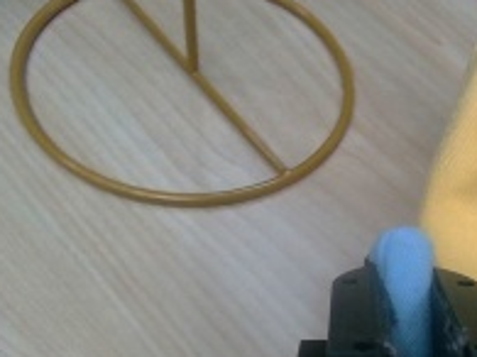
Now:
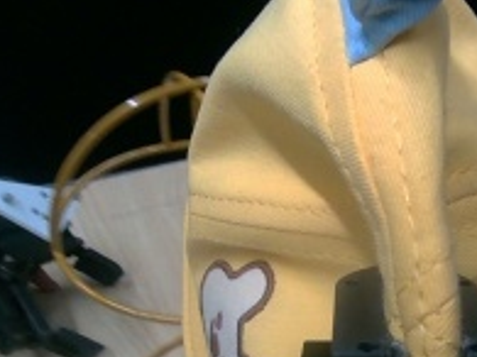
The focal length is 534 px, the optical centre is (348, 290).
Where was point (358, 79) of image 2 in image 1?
out of view
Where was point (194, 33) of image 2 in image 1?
out of view
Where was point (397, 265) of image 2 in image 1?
moved
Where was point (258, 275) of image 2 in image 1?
out of view
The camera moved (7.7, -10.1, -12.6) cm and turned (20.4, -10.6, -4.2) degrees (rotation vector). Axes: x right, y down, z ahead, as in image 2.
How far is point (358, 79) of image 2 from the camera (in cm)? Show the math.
Match in image 1: out of view, so can't triangulate
Depth by eye ~ 8.4 cm
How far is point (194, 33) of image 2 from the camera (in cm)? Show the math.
Match in image 1: out of view, so can't triangulate
Depth by eye ~ 106.9 cm
